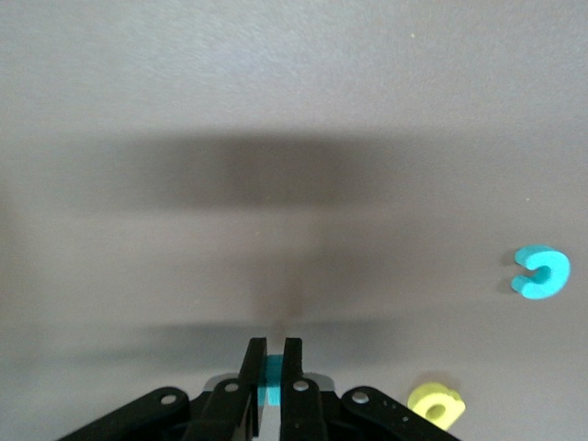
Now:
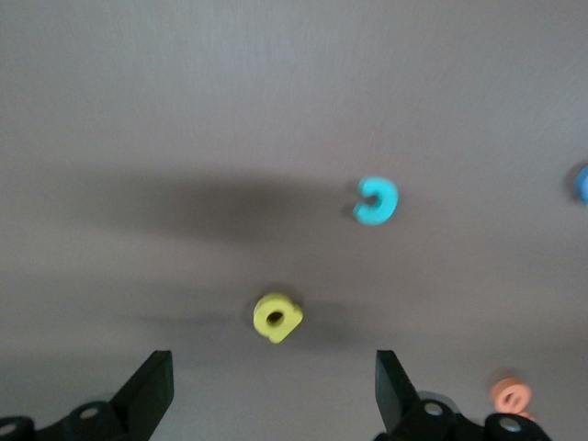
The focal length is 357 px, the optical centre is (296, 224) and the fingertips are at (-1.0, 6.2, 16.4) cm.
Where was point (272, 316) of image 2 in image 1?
[432, 409]
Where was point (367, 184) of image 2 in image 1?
[531, 257]
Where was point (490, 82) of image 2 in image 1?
out of view
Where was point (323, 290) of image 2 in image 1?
[483, 373]
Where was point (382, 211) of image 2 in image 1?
[551, 285]
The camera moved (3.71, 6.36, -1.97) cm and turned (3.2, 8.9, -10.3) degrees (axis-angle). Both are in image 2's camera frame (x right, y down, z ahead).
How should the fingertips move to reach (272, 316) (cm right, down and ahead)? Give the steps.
Match in image 1: (432, 409)
Lens distortion: small
Without the rotation = (432, 409) rotated by (-3.2, -8.9, 10.3) degrees = (339, 444)
Shift in y = 444 - 316 = 128 px
Pixels from centre = 444 - 224 = 220 px
Depth = (focal length * move down - pixels from centre * move ahead) / shift = (357 * 6.36 - 220 * (-1.97)) / 128 = (2270.52 - (-433.4)) / 128 = 2703.92 / 128 = 21.1 cm
Right of the camera = (x - centre x) * depth / focal length = (272 - 296) * 21.1 / 357 = -1.4 cm
Down from the camera = (y - centre y) * depth / focal length = (316 - 224) * 21.1 / 357 = 5.4 cm
Offset = (right, down, depth) - fingertips = (-1.4, 5.4, 21.1) - (-1.0, 6.2, 16.4) = (-0.4, -0.8, 4.7) cm
Between the fingers? no
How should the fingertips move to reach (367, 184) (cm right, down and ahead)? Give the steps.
Match in image 1: (531, 257)
Lens distortion: small
Without the rotation = (531, 257) rotated by (-3.2, -8.9, 10.3) degrees = (450, 308)
Shift in y = 308 - 184 = 124 px
Pixels from centre = 308 - 224 = 84 px
Depth = (focal length * move down - pixels from centre * move ahead) / shift = (357 * 6.36 - 84 * (-1.97)) / 124 = (2270.52 - (-165.48)) / 124 = 2436 / 124 = 19.6 cm
Right of the camera = (x - centre x) * depth / focal length = (367 - 296) * 19.6 / 357 = 3.9 cm
Down from the camera = (y - centre y) * depth / focal length = (184 - 224) * 19.6 / 357 = -2.2 cm
Offset = (right, down, depth) - fingertips = (3.9, -2.2, 19.6) - (-1.0, 6.2, 16.4) = (4.9, -8.4, 3.2) cm
Between the fingers? no
